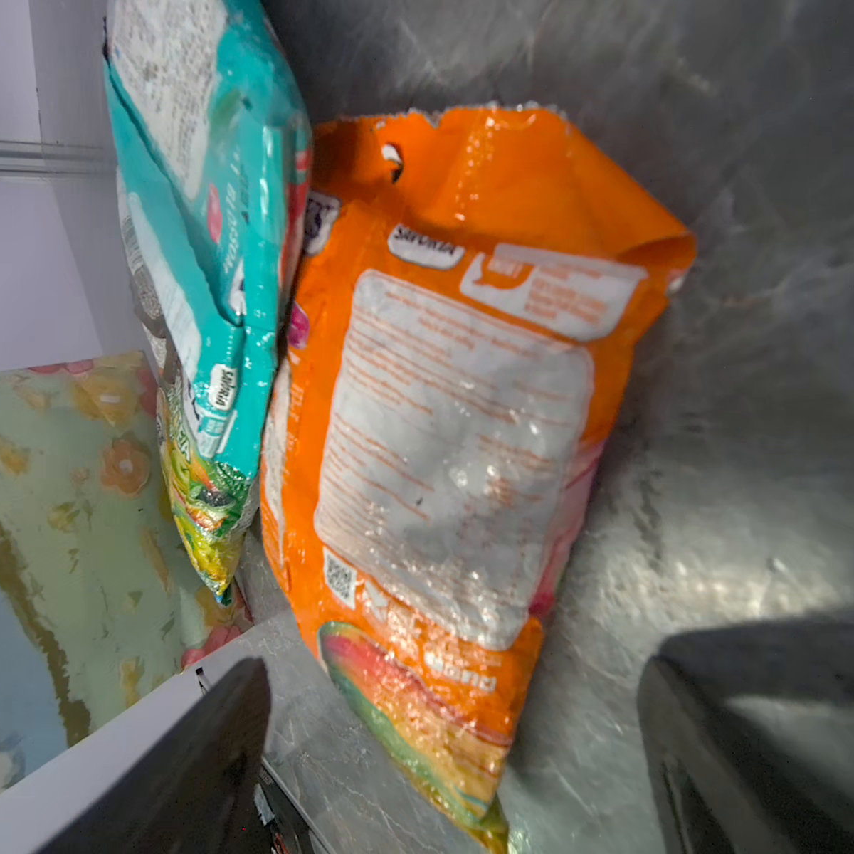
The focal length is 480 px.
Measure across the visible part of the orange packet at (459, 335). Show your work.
True size ≈ 13.6 cm
Endpoints: (345, 694), (532, 108)
Apparent size = √((532 - 345)² + (694 - 108)²) = 615 px
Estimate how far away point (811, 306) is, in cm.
6.4
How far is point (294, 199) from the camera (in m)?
0.099
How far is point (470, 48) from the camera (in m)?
0.094
